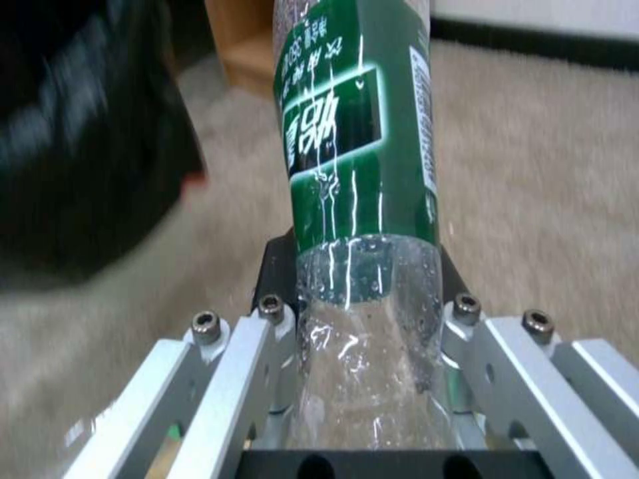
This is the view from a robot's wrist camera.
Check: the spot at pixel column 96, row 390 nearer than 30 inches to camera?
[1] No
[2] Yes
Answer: [2] Yes
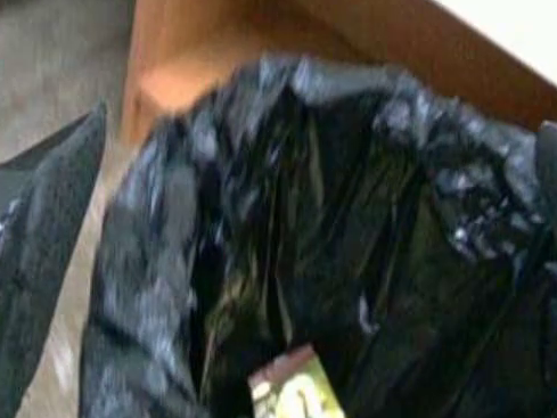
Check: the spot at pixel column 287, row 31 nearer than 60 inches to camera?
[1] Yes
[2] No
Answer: [1] Yes
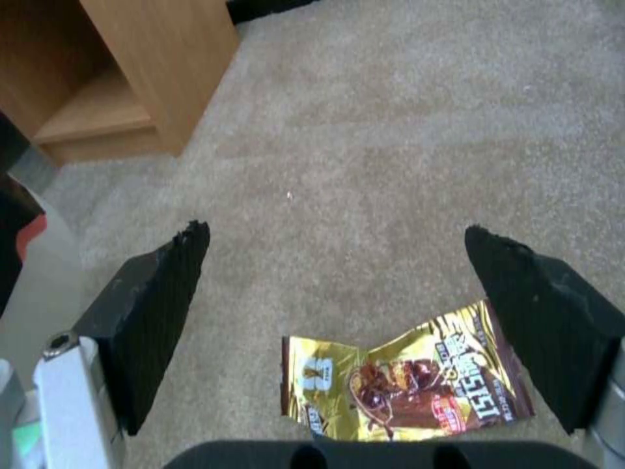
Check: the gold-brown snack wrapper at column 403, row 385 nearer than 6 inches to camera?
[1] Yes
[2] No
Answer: [2] No
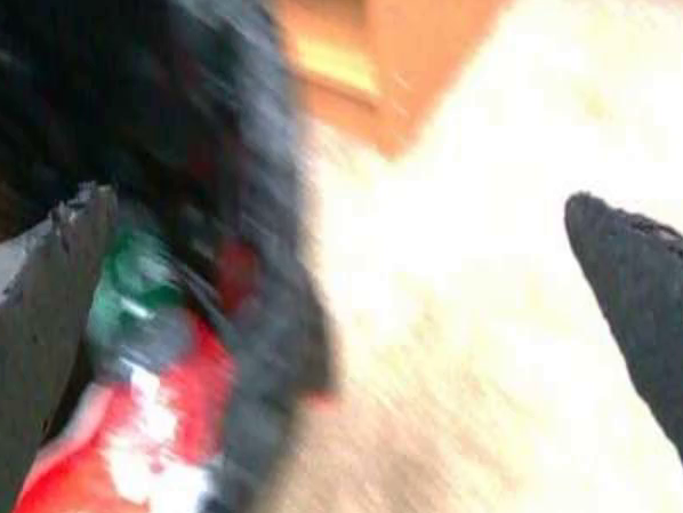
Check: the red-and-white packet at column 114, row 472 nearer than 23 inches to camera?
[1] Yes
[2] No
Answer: [1] Yes
